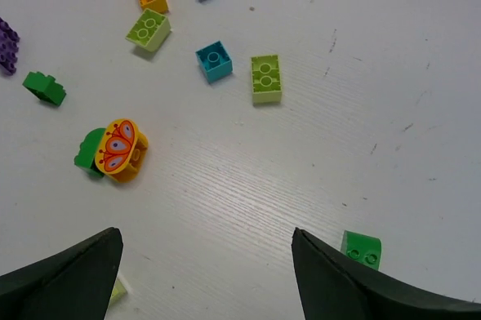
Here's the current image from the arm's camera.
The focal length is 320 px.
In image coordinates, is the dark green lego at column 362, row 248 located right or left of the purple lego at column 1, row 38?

Right.

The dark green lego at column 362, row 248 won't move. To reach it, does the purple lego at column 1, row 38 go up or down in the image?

Down.

